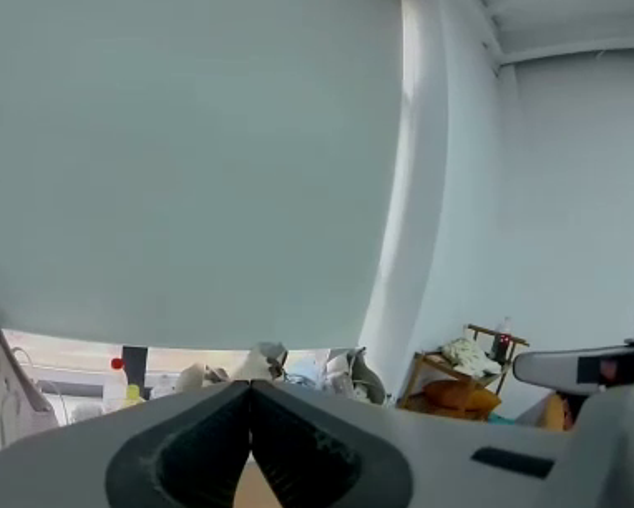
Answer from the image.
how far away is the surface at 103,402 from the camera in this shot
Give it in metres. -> 0.384 m
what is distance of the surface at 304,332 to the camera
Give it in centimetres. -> 87.8 cm
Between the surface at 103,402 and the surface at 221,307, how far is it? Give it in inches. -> 15.7 in
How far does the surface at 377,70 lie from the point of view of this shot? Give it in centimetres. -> 96.6 cm
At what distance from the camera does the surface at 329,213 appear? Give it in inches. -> 34.3 in
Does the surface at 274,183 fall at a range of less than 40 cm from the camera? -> No
